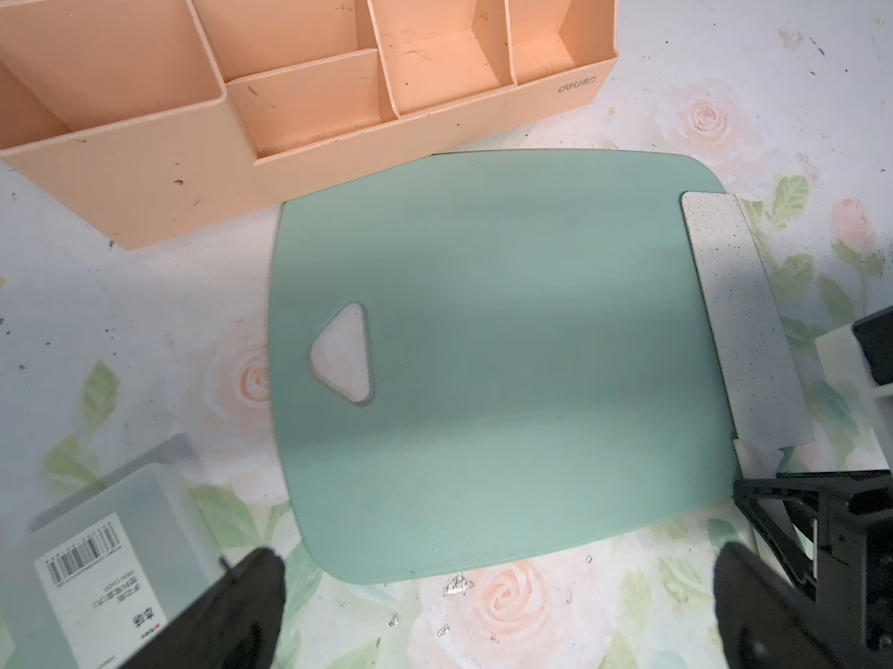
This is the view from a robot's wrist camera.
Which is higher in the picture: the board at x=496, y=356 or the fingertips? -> the board at x=496, y=356
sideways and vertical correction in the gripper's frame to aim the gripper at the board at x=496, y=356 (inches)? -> left: 0.1 inches, then down: 3.0 inches
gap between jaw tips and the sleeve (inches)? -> 8.4 inches
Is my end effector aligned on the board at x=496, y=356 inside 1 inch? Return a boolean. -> false
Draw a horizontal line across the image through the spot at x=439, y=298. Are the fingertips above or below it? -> below
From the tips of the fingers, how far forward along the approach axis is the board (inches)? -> 6.7 inches
